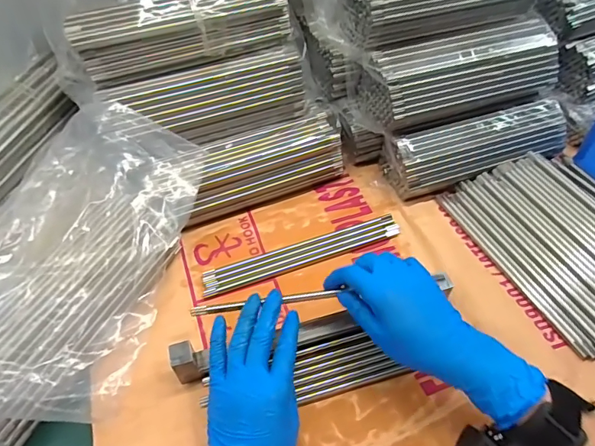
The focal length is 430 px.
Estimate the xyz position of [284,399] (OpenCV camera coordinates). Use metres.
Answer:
(-0.010, 0.137, 0.336)

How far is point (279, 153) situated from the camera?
1.705 ft

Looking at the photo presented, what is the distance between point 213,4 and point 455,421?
1.539 feet

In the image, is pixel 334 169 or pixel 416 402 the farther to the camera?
pixel 334 169

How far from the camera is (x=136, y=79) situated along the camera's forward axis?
19.24 inches

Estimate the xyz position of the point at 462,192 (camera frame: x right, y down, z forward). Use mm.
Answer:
(210, -39, 551)

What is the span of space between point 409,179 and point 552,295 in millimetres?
200

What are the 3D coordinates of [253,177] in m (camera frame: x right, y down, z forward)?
(-0.052, -0.054, 0.511)

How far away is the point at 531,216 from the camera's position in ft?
1.697

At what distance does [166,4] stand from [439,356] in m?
0.423

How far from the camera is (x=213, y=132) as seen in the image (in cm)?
53.4

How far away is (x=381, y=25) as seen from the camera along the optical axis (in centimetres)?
48.7

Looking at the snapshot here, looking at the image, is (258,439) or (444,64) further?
(444,64)

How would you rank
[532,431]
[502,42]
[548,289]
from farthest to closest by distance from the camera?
[502,42] → [548,289] → [532,431]

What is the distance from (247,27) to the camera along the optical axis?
493mm

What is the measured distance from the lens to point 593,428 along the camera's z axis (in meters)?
0.301

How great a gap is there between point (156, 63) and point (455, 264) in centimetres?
40.4

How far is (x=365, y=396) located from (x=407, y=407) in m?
0.038

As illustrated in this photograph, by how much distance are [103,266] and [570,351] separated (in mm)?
462

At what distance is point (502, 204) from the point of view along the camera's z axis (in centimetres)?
53.3

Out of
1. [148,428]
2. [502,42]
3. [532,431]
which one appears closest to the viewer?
[532,431]

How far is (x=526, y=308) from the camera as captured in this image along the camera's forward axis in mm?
453

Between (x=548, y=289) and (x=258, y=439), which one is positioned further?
(x=548, y=289)
